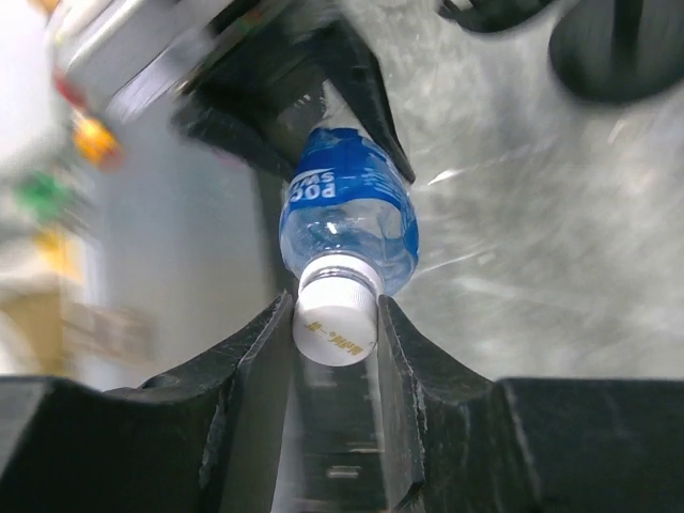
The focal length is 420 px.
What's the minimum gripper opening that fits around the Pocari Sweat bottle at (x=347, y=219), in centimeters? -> About 6.0 centimeters, judging by the image.
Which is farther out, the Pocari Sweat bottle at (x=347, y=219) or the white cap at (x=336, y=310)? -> Probably the Pocari Sweat bottle.
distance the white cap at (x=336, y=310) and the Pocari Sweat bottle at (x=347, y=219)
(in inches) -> That's roughly 1.7 inches.
